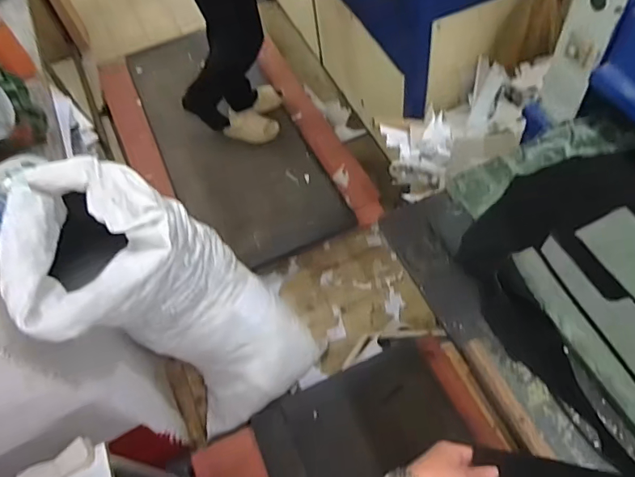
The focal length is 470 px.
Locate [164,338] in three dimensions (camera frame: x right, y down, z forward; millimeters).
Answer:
(-457, 301, 1442)

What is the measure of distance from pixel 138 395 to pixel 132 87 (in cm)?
178.8

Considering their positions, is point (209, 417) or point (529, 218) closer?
point (529, 218)

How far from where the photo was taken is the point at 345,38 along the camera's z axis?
202.3 centimetres

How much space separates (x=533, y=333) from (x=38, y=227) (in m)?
0.881

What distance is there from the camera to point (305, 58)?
8.930 ft

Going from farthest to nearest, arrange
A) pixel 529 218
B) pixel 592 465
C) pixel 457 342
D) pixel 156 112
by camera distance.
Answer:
pixel 156 112, pixel 529 218, pixel 457 342, pixel 592 465

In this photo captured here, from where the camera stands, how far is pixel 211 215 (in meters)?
1.982

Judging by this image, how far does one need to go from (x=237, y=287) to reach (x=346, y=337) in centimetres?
52.5

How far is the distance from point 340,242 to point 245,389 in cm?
73.5

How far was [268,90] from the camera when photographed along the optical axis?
88.57 inches

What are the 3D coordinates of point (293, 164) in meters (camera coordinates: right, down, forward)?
(-0.101, -0.315, 2.066)

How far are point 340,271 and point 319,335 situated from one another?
285mm

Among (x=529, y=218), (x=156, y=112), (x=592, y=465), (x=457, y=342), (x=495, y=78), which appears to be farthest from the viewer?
(x=156, y=112)

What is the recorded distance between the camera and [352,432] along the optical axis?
1.461 meters

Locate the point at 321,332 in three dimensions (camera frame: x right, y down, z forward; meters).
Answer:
(0.018, 0.369, 1.843)

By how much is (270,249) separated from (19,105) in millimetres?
949

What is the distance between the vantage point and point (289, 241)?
1.981 meters

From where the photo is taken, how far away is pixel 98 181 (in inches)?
39.83

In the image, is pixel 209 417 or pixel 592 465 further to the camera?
pixel 209 417

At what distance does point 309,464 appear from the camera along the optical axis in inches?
56.17

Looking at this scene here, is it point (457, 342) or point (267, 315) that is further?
point (267, 315)

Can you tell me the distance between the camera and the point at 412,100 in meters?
1.702
